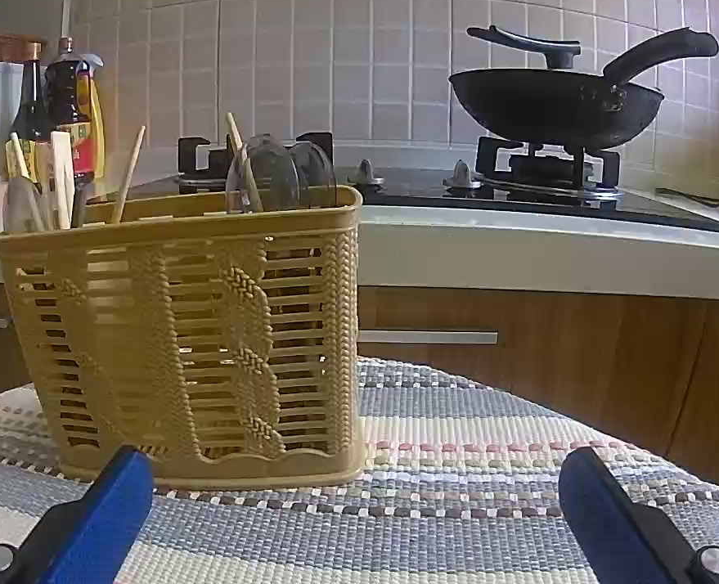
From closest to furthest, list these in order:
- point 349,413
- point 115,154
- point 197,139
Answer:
point 349,413 < point 197,139 < point 115,154

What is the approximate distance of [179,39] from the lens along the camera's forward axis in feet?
2.882

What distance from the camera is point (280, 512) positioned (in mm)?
235

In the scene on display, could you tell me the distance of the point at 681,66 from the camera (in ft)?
2.780

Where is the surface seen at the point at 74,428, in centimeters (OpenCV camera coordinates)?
(-16.1, 7.5, 24.3)

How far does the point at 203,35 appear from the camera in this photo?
0.877 meters

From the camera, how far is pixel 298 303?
221 millimetres

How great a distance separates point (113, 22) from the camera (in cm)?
86.2

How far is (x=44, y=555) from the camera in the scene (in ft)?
0.210

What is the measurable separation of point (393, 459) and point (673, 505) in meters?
0.164

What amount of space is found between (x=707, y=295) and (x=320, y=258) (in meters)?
0.379

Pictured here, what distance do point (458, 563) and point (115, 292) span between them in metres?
0.200

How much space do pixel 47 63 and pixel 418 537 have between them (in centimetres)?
102.9

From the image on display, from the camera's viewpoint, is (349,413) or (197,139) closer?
(349,413)

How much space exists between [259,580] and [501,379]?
0.298 metres

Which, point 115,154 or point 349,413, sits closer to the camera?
point 349,413

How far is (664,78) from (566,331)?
0.811 m

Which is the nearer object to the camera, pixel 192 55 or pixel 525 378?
pixel 525 378

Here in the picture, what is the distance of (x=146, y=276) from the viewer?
0.689 ft

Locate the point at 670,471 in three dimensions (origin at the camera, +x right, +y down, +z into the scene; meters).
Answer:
(0.184, 0.103, 0.242)

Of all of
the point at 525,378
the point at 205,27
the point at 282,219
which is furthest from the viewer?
the point at 205,27

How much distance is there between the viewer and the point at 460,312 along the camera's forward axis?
409 millimetres

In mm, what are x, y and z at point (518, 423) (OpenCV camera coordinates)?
(101, 83, 301)
